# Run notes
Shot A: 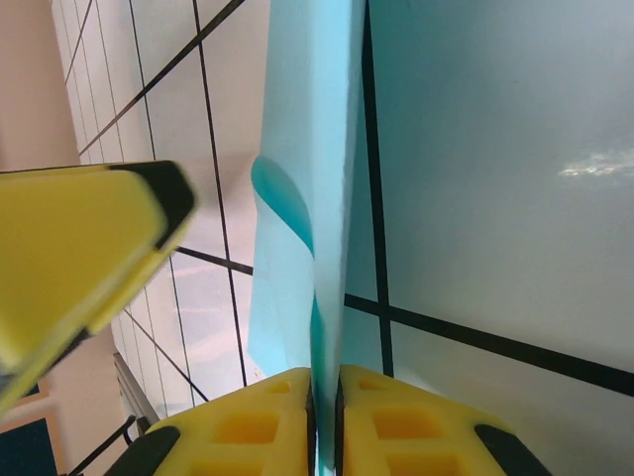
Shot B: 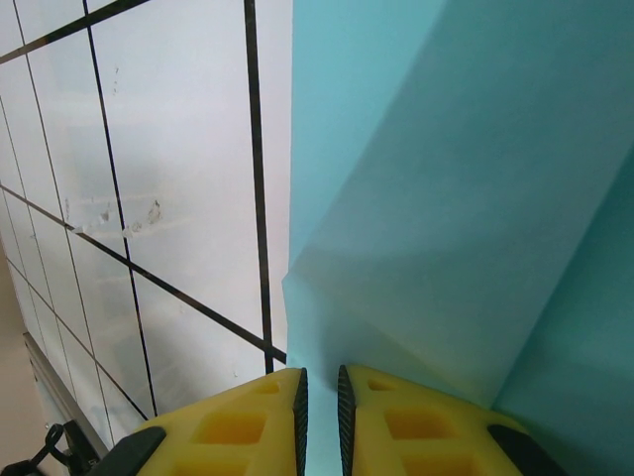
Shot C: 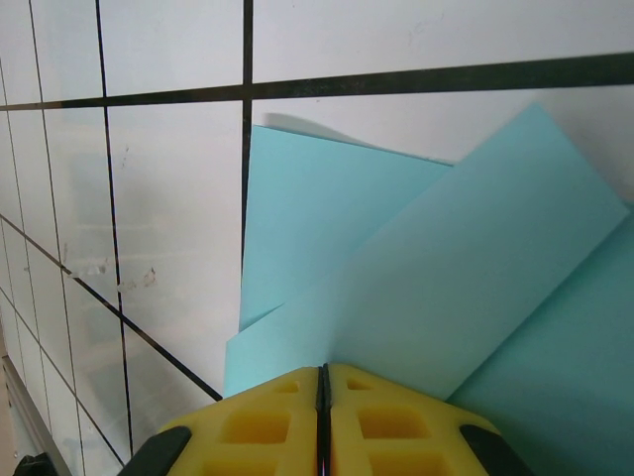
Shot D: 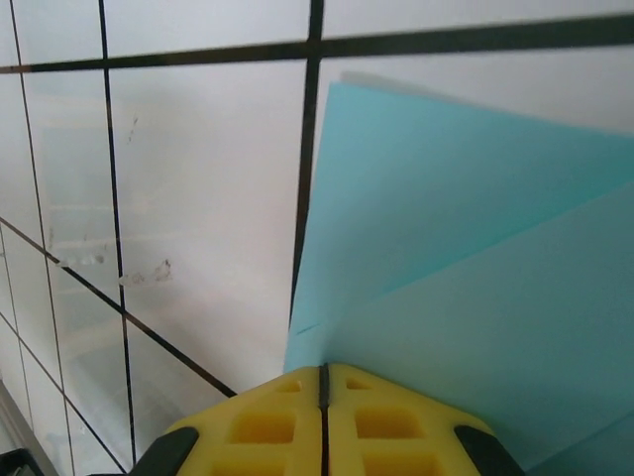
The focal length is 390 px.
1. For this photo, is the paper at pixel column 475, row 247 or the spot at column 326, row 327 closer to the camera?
the paper at pixel column 475, row 247
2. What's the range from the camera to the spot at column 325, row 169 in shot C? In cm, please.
8.7 cm
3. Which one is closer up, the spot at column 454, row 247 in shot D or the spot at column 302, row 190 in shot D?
the spot at column 454, row 247 in shot D
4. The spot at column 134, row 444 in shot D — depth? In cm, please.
19.4 cm
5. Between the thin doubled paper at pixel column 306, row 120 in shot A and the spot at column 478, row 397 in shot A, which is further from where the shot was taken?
the thin doubled paper at pixel column 306, row 120 in shot A
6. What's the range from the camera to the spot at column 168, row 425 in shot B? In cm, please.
6.4 cm
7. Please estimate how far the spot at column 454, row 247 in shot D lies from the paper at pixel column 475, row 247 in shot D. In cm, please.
0.4 cm
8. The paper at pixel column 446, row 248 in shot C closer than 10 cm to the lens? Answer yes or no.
yes
